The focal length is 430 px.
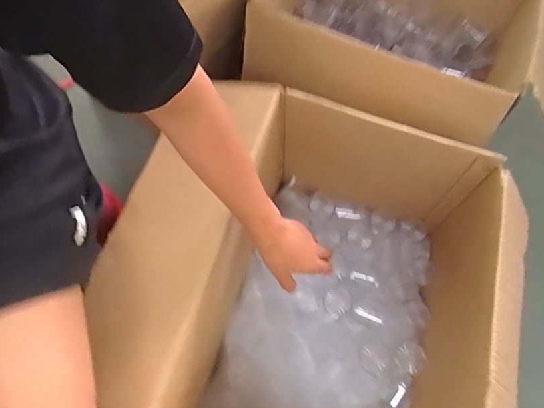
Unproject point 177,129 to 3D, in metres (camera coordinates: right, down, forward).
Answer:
(-0.092, -0.074, 0.422)

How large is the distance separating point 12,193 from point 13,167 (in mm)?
26

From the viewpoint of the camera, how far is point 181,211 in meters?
0.570

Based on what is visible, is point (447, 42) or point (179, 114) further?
point (447, 42)

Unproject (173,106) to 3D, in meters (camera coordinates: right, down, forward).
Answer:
(-0.094, -0.094, 0.412)

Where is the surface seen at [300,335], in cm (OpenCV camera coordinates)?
(5.5, 24.0, 82.5)

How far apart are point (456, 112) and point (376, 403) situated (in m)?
0.509

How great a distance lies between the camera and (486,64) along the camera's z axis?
0.920 meters

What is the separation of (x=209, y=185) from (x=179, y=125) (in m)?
0.098

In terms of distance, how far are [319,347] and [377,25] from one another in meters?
0.732

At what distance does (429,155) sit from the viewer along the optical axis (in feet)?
2.061

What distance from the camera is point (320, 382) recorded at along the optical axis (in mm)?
793

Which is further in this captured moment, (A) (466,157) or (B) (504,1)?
(B) (504,1)

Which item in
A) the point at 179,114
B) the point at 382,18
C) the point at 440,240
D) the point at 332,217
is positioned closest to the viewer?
the point at 179,114

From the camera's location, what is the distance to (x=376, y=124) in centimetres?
63.0

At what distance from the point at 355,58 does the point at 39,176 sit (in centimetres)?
49.2

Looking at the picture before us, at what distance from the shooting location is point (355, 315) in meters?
0.811

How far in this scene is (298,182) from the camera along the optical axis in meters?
0.868

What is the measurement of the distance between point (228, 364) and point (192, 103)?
21.77 inches

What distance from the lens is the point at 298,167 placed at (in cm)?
80.9

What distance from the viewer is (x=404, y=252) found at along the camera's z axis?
822 mm

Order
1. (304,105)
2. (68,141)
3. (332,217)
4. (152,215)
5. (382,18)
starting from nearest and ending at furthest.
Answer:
(68,141)
(152,215)
(304,105)
(332,217)
(382,18)

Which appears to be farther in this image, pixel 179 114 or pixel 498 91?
pixel 498 91
